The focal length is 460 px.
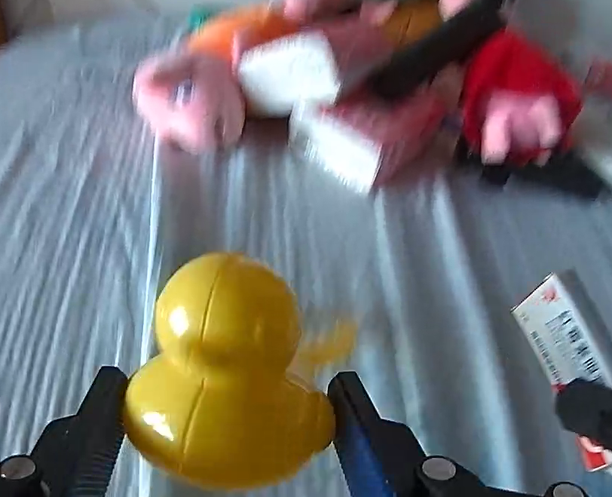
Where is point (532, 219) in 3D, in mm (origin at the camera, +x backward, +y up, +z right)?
(-373, 26, 199)

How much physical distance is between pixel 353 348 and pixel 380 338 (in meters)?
0.019

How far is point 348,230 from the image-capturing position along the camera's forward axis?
333mm

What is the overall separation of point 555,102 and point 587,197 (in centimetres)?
11.5

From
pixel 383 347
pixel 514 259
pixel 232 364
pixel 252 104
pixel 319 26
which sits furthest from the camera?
pixel 319 26

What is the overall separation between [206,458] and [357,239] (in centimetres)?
25.6

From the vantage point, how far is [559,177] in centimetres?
39.6

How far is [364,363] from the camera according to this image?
0.849 ft

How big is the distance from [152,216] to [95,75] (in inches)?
10.94

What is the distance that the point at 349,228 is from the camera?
0.335 metres

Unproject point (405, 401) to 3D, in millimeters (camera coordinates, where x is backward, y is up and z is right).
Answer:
(-244, -83, 57)

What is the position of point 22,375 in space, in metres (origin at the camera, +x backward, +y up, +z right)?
(-0.221, -0.073, -0.158)

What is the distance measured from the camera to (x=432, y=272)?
0.314 m

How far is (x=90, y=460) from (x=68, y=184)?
0.322 m

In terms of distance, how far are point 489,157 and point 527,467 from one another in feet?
0.833

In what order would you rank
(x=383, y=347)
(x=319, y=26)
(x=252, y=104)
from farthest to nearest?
(x=319, y=26) > (x=252, y=104) > (x=383, y=347)

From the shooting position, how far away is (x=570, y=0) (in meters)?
0.637

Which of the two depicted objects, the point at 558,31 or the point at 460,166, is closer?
the point at 460,166

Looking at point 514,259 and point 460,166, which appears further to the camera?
point 460,166

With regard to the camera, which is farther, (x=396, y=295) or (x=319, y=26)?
(x=319, y=26)

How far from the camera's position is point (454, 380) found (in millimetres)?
257

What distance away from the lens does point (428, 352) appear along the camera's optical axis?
268 mm

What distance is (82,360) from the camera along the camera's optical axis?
235 millimetres
